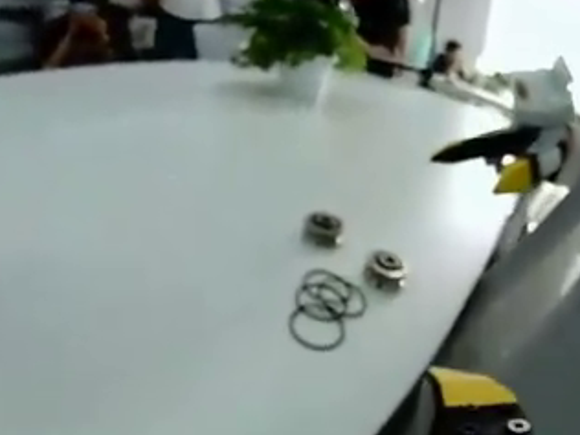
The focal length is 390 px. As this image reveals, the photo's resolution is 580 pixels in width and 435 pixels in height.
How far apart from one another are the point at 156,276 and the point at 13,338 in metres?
0.125

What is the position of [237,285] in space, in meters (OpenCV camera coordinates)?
(-0.041, 0.055, 0.311)

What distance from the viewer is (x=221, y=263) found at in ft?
1.088

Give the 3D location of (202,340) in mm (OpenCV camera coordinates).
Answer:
(-56, 84, 252)

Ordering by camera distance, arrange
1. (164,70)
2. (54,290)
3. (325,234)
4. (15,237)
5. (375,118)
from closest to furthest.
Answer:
(54,290), (15,237), (325,234), (375,118), (164,70)

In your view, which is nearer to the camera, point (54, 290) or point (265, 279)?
point (54, 290)

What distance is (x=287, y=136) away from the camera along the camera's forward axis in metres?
0.690

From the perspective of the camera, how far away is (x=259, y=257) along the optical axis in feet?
1.152

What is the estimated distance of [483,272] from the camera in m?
0.421

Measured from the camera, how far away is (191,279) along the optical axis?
0.998 ft

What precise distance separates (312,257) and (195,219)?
12.4 cm

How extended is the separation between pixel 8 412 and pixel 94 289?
0.405ft

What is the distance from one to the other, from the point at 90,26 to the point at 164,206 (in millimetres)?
1566

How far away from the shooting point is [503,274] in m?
0.383

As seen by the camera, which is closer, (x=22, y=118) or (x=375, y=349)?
(x=375, y=349)

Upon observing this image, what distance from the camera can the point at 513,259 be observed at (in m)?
0.380

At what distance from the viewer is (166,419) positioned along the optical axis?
192mm

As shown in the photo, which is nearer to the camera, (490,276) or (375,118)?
(490,276)

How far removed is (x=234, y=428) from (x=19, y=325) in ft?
0.524

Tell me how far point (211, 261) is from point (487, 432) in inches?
11.00

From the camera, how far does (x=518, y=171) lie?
38.2 cm

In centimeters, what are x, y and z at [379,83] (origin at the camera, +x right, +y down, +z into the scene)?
(43.0, -59.5, 168.6)

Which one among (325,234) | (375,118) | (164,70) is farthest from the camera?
(164,70)
